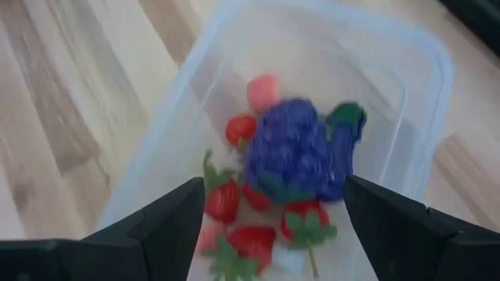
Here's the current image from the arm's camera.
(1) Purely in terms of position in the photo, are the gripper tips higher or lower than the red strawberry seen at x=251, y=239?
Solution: Higher
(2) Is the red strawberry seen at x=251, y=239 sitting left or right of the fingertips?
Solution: Left
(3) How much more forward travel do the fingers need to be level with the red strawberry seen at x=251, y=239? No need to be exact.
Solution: 3 centimetres
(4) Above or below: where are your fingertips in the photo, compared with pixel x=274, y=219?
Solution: Above
